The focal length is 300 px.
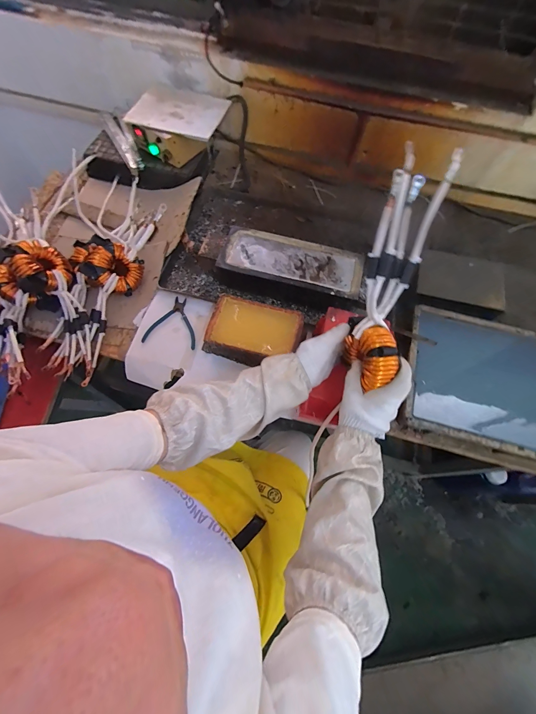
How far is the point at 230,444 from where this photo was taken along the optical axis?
42.7cm

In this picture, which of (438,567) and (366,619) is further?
(438,567)

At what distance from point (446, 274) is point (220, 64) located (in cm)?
87.5

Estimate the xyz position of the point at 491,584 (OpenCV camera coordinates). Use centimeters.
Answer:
(88.7, 90.2, 117.4)

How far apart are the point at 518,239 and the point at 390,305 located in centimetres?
79.1

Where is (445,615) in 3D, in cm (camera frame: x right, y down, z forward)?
(64.8, 94.4, 108.0)

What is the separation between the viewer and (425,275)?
0.722 meters

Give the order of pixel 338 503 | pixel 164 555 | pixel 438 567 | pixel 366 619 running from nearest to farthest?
1. pixel 164 555
2. pixel 366 619
3. pixel 338 503
4. pixel 438 567

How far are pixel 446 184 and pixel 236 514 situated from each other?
62.2cm

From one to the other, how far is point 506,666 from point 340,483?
49.75 inches

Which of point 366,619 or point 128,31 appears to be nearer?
point 366,619

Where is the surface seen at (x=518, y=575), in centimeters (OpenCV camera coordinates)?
(97.0, 84.7, 114.6)

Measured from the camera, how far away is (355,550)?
1.159ft

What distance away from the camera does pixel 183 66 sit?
34.74 inches

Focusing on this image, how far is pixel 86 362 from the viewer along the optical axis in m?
0.675

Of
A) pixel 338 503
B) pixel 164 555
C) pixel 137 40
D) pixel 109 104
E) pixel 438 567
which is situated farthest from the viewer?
pixel 438 567

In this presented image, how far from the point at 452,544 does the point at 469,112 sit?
1502 millimetres

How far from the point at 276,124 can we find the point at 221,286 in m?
0.585

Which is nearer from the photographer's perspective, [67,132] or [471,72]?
[471,72]

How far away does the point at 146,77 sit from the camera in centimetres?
93.6

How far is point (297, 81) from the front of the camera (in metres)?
0.840

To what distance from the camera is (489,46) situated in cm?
69.2

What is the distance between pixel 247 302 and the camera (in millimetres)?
687
